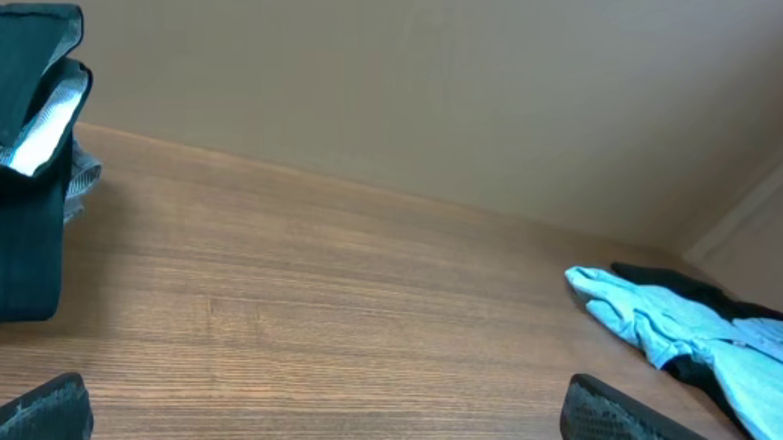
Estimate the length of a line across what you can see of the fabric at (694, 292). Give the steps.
True size: about 28.6 cm
Edges: (611, 265), (779, 320)
Size in pixels = sqrt((779 - 611)^2 + (320 - 265)^2) = 177 px
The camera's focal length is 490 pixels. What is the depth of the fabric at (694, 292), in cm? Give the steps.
Distance = focal length * true size / size in pixels = 490 * 28.6 / 177 = 79.2 cm
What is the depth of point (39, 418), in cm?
7.9
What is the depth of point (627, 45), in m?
0.656
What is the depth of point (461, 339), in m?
0.448
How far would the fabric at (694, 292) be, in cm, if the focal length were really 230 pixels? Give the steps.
Distance = focal length * true size / size in pixels = 230 * 28.6 / 177 = 37.2 cm
